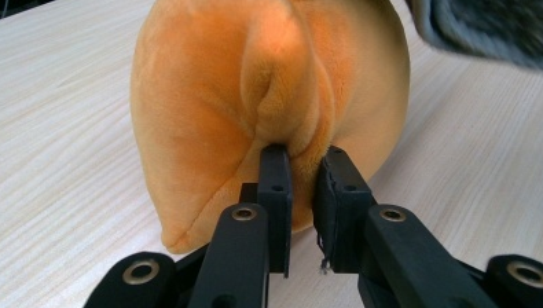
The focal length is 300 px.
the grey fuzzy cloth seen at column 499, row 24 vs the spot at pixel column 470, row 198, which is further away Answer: spot at pixel column 470, row 198
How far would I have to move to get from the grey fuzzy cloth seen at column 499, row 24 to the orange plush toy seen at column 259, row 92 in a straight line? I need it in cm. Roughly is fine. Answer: 7
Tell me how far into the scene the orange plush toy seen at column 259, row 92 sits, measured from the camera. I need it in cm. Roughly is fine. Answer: 9
